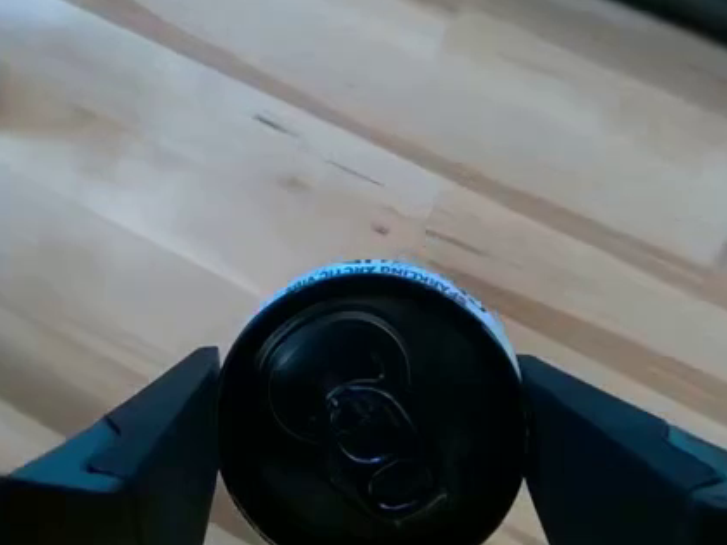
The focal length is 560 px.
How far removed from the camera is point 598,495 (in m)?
0.08

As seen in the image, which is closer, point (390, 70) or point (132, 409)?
point (132, 409)

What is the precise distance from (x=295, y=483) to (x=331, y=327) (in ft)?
0.09

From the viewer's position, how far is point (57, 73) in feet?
0.91

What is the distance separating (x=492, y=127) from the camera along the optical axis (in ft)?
0.84

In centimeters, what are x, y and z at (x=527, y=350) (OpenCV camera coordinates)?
(7.3, 3.5, 25.9)

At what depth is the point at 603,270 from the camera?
25.4 centimetres

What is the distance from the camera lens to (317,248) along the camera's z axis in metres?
0.27

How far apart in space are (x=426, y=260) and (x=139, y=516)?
0.21m

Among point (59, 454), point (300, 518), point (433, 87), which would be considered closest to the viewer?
point (59, 454)

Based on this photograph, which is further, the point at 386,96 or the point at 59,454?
the point at 386,96

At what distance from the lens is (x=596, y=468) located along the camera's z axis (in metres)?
0.08

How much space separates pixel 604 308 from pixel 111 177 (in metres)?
0.24

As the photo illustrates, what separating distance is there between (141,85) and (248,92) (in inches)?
2.18

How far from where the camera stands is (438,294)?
0.324ft

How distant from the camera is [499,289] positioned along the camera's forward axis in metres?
0.26

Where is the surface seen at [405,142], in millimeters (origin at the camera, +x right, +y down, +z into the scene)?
(19, -59, 260)

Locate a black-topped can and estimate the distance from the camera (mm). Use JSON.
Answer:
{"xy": [371, 423], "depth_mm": 98}
